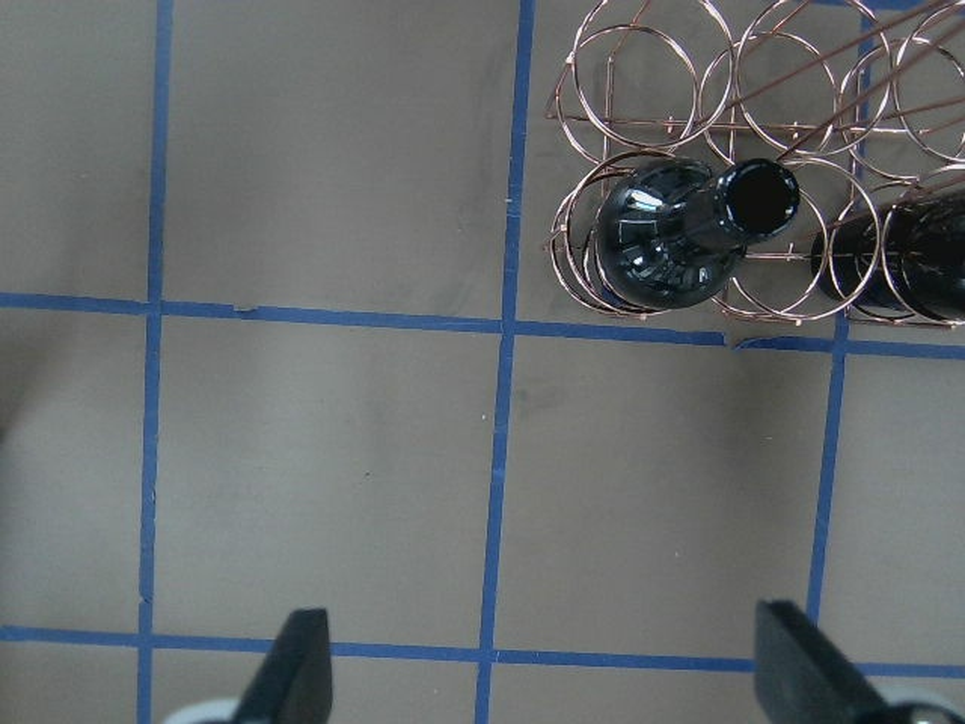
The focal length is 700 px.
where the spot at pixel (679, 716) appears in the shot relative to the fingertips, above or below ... Below.
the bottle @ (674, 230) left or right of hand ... Right.
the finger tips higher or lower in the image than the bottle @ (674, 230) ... Lower.
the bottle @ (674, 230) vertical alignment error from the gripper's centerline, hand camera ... 0.101 m up.
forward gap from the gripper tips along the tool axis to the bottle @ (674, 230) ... 0.142 m.
